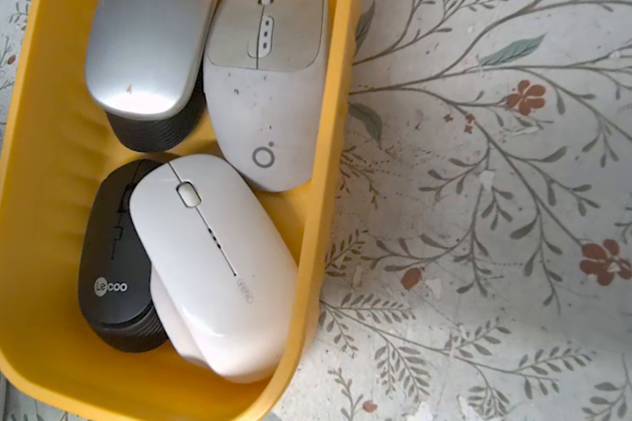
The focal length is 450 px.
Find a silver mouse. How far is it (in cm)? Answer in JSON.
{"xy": [155, 24], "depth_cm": 21.6}
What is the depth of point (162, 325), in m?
0.225
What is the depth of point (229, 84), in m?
0.213
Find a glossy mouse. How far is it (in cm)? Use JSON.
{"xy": [213, 266], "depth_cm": 19.9}
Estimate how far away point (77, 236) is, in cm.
25.8
